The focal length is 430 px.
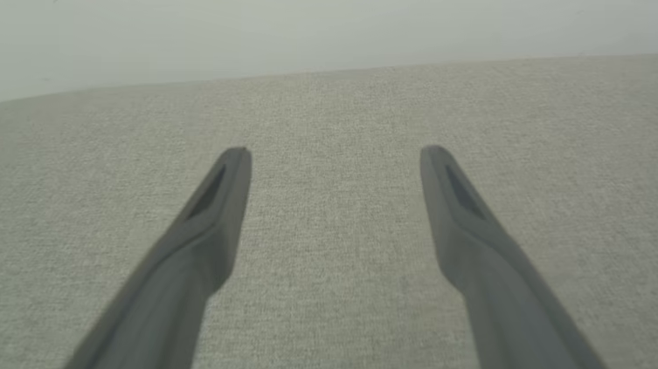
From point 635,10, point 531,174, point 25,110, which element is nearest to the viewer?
point 531,174

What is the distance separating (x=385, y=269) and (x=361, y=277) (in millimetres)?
12

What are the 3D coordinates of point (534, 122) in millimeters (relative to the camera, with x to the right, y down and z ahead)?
(147, -44, 292)

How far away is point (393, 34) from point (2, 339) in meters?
0.516

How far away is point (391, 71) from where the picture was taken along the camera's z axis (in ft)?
1.301

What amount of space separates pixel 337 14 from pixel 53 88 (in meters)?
0.433

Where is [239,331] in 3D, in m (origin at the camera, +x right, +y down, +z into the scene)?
(-0.038, 0.063, 0.195)

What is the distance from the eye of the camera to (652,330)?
6.90 inches

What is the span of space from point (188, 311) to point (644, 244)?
222 millimetres

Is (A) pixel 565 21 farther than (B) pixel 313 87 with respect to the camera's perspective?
Yes

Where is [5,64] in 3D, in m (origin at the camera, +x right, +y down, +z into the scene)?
(-0.462, -0.172, 0.601)

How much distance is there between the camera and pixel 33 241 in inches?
9.87

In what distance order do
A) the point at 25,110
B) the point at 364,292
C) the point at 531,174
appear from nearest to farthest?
the point at 364,292
the point at 531,174
the point at 25,110

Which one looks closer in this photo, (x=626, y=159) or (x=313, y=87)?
(x=626, y=159)

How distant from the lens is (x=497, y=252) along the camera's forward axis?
0.074m

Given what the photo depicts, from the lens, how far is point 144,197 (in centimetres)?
26.8

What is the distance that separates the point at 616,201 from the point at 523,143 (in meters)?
0.067

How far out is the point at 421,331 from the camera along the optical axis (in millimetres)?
186

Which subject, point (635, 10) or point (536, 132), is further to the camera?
point (635, 10)

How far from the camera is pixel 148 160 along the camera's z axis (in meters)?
0.300

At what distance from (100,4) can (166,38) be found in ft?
0.300

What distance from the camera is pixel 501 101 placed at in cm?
32.1

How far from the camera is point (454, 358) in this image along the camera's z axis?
0.177 m
